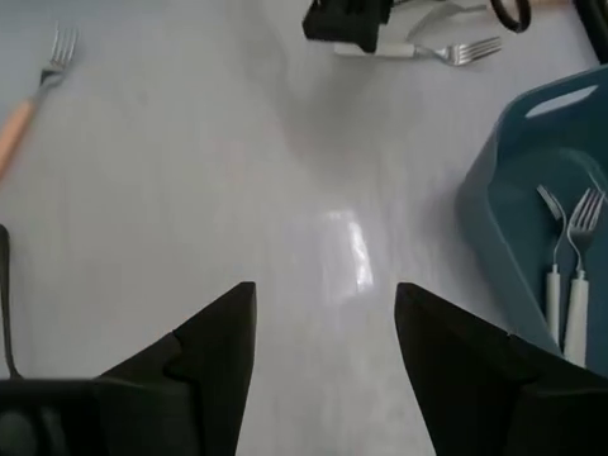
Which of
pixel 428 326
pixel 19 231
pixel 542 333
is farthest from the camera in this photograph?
pixel 19 231

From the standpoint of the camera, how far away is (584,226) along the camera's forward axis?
38.9 centimetres

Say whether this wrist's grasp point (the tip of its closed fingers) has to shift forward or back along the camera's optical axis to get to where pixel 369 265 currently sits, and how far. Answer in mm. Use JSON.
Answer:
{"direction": "forward", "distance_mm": 248}

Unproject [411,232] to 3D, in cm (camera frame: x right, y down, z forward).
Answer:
(9.4, 0.4, 36.7)

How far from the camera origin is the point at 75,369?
32.7 cm

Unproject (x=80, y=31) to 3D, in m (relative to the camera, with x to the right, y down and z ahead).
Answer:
(-0.243, -0.213, 0.434)

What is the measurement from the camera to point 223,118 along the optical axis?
16.00 inches

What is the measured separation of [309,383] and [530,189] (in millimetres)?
275

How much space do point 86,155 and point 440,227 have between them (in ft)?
1.118

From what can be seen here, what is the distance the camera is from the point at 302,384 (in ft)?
1.067

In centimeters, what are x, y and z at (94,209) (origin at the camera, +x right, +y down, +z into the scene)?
(-19.5, -1.7, 37.3)

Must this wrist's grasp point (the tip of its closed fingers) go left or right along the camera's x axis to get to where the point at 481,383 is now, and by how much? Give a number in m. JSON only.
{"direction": "right", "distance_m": 0.022}

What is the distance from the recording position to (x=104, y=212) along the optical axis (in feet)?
1.222

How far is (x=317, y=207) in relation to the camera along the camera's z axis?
374 millimetres

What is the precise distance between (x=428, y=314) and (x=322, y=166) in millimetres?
312

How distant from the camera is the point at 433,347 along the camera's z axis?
84 mm

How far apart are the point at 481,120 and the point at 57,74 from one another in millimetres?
434

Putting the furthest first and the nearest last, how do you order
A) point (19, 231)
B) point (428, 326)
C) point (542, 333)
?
point (19, 231) → point (542, 333) → point (428, 326)

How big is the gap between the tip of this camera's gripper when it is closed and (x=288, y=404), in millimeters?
243

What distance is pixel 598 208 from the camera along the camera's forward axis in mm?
392

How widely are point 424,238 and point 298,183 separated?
124 millimetres

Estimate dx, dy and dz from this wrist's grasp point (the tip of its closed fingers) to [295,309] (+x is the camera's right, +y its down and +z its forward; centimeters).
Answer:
(-1.4, 4.9, 23.4)

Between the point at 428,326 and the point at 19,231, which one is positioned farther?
the point at 19,231

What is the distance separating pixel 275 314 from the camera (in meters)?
0.342
